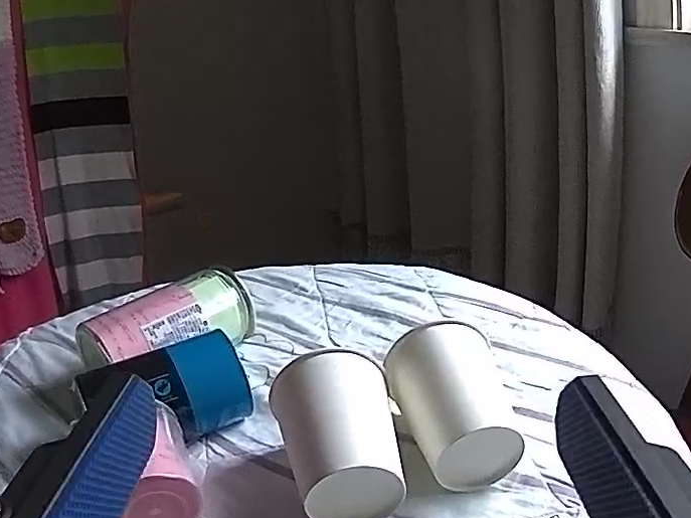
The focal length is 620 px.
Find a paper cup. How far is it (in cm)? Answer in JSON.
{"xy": [327, 397], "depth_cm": 32.3}
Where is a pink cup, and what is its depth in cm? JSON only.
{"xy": [165, 502], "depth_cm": 28.8}
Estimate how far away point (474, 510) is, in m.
0.304
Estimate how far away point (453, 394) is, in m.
0.325
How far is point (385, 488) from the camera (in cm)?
29.3
